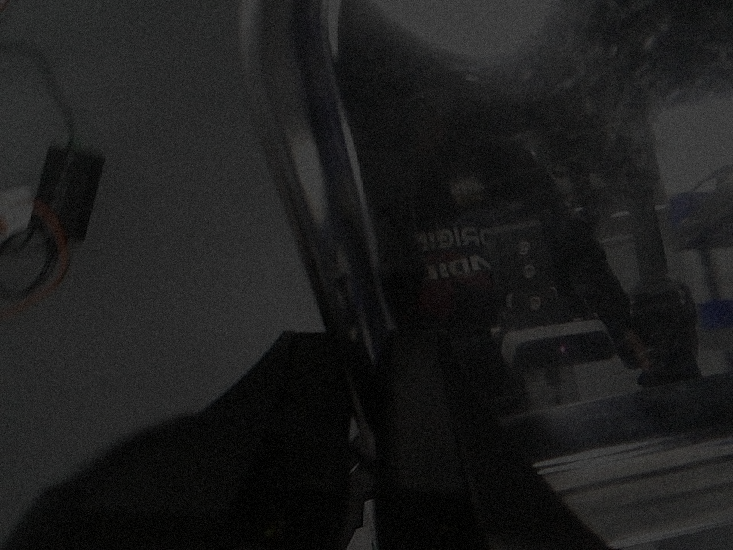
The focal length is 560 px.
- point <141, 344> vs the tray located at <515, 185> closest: The tray located at <515, 185>
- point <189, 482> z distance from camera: 62 millimeters
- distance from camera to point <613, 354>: 171 millimeters
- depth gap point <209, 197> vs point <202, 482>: 960 millimeters
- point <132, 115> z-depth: 1091 millimeters
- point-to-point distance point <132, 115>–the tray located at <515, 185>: 1077 millimeters
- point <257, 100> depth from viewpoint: 113 millimeters
